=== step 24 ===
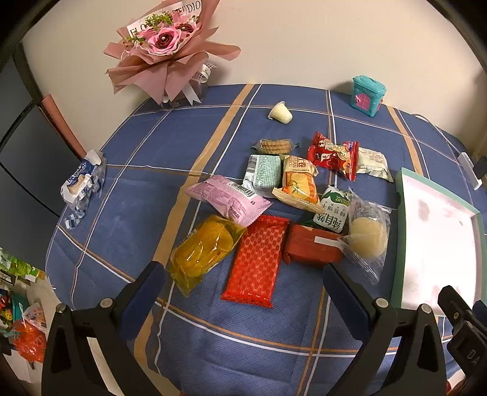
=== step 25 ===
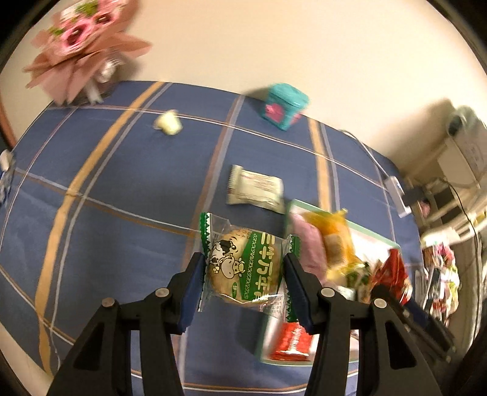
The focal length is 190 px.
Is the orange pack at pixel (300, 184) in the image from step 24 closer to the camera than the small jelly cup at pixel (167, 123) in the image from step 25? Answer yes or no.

Yes

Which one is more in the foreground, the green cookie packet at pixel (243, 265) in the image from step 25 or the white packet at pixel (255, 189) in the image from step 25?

The green cookie packet

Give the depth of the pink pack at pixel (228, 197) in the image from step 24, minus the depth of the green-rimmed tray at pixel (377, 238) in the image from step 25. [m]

-0.06 metres

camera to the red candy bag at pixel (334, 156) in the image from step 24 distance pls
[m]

0.25 metres

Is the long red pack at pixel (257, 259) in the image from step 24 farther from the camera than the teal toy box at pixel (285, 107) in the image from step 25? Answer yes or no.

No

